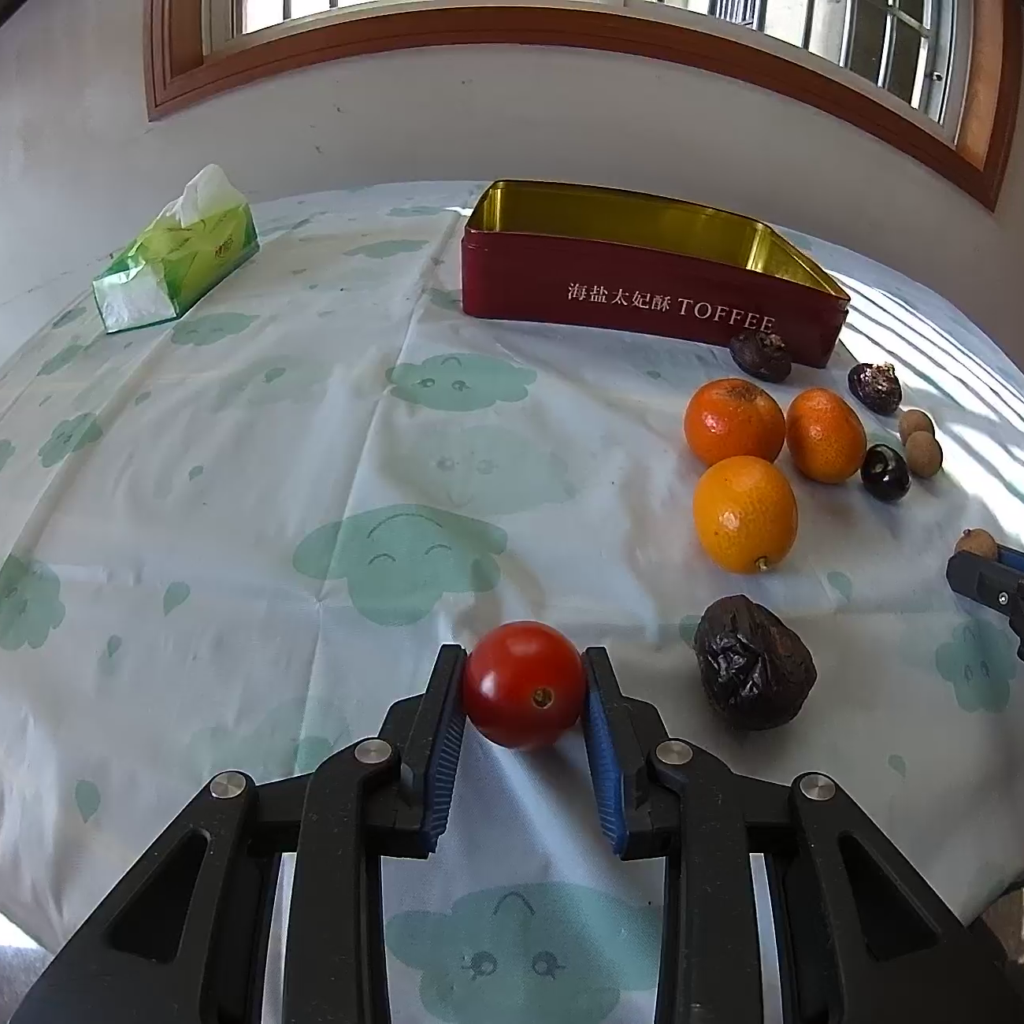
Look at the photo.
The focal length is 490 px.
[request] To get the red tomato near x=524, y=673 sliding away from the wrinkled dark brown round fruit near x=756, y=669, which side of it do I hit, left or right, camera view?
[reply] right
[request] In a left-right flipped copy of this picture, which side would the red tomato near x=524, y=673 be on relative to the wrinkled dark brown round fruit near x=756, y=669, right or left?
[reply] right
